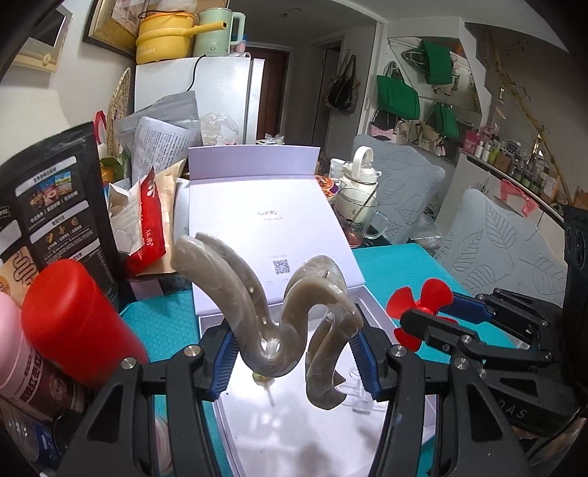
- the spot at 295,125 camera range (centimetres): 310.4
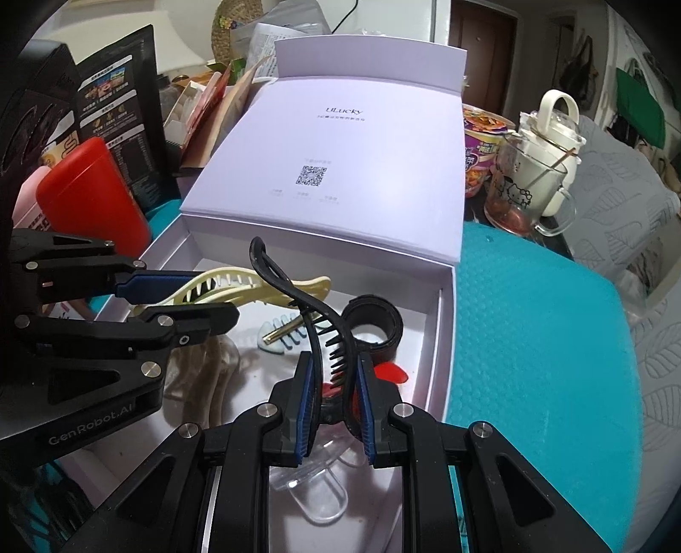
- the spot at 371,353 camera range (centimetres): 14.8
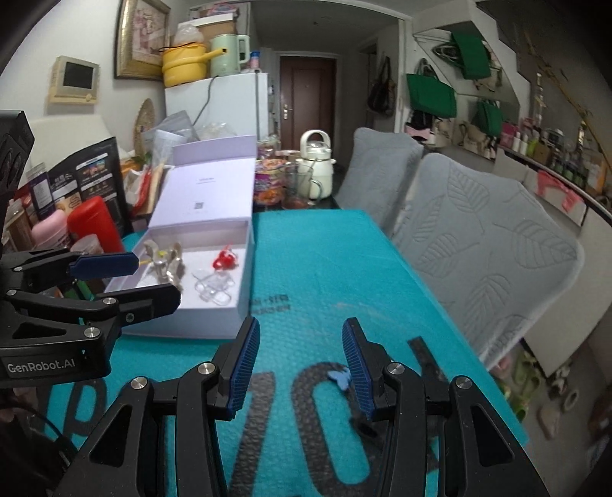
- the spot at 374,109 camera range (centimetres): 181.6
